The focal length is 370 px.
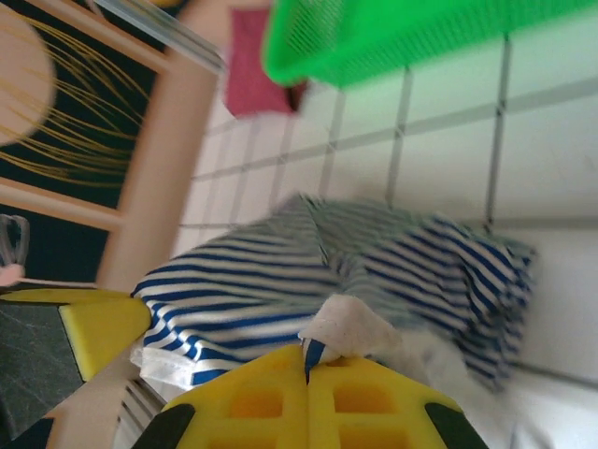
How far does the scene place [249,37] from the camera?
55.6cm

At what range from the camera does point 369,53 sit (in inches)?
13.75

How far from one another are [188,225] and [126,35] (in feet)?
1.340

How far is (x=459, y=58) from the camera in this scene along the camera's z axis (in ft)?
1.142

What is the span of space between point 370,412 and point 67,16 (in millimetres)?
861

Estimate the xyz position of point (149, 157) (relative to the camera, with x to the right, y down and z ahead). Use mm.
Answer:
(-312, -147, 766)

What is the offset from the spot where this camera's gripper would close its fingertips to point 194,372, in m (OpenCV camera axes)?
(-0.048, 0.030, 0.070)

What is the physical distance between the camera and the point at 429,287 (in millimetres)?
279

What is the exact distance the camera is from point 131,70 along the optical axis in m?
0.746

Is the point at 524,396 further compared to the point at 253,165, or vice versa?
the point at 253,165

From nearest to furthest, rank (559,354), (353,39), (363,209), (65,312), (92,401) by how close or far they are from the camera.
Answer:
(65,312), (559,354), (353,39), (363,209), (92,401)

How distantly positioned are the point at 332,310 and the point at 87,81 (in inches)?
31.10

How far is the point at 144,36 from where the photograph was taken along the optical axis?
762 mm

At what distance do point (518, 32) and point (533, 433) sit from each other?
0.299 meters

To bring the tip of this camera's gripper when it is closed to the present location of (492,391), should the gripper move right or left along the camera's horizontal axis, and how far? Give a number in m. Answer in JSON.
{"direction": "right", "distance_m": 0.129}

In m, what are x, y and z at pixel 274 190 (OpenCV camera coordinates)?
(-0.035, -0.054, 0.527)

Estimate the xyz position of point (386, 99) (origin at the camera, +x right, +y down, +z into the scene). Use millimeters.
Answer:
(97, -143, 407)

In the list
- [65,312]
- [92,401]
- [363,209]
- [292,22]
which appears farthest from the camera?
[92,401]

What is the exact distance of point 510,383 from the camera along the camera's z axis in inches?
9.69

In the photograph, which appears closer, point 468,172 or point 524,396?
point 524,396

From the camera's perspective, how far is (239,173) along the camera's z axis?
0.618 meters

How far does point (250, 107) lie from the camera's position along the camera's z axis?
1.825 feet

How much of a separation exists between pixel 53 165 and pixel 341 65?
1.868 feet

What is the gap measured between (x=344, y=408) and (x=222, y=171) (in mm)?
632

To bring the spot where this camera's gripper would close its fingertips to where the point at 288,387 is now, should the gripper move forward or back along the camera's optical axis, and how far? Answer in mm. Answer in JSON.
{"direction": "back", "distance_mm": 24}

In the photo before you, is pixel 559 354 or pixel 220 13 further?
pixel 220 13

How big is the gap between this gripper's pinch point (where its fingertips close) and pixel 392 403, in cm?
3.1
